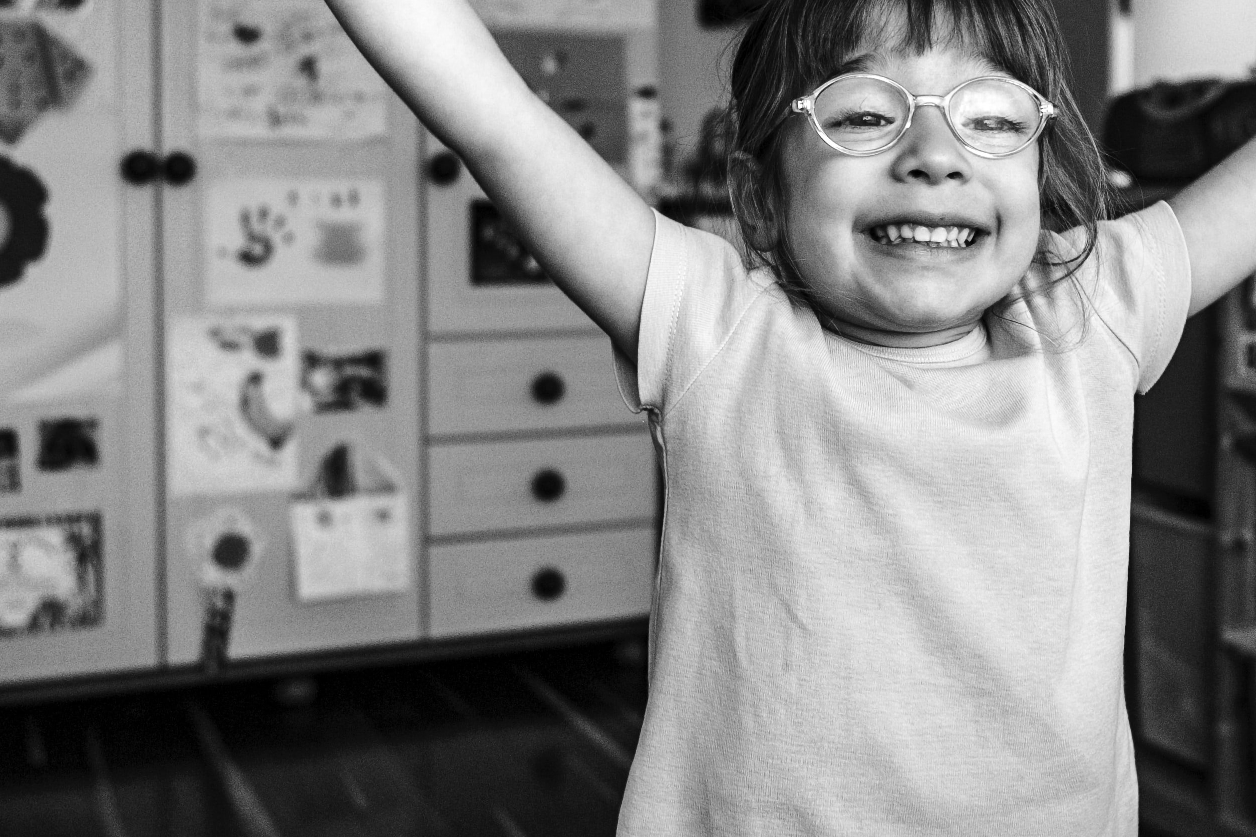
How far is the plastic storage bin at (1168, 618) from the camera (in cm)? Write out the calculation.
Edge pixels: (1173, 512), (1173, 758)
Real size ~ 33.4 cm
Size in pixels = 758 - 512 = 246 px
Focal length ~ 1600 px
Depth = focal length * real size / size in pixels = 1600 * 33.4 / 246 = 217.2 cm
